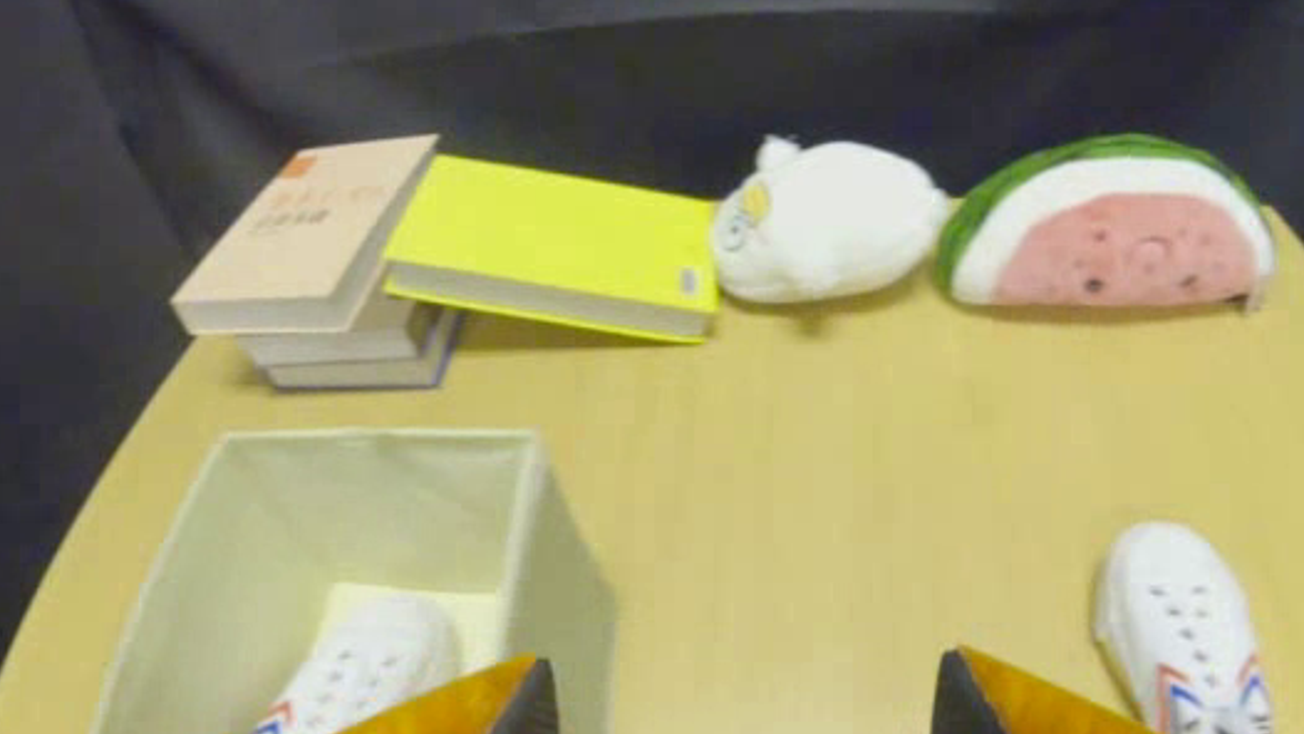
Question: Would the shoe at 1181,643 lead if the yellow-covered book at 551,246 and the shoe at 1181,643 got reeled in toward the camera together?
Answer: yes

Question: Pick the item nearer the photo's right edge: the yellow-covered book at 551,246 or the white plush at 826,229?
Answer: the white plush

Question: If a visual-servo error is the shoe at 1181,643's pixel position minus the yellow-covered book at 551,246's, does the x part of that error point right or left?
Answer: right

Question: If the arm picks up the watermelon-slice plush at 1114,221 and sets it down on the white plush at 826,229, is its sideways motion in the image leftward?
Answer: yes

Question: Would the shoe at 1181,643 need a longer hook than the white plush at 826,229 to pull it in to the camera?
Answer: no

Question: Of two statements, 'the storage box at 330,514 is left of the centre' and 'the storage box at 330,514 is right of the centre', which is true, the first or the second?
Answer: the first

